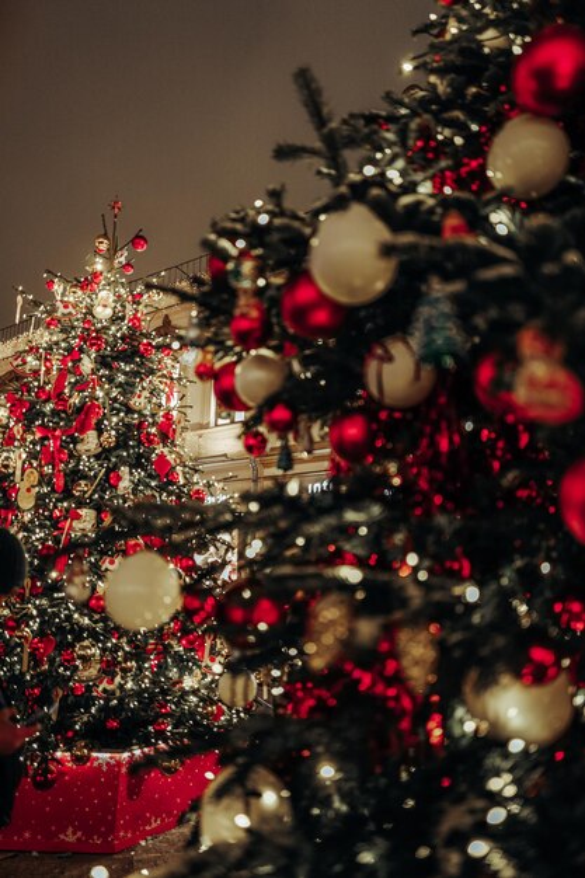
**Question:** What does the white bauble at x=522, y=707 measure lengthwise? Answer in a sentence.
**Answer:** My estimate is 0.14 metres.

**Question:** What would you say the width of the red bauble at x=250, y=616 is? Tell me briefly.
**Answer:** Best guess: 0.10 metres.

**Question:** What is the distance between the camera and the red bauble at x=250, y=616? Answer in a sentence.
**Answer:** The depth is 1.52 metres.

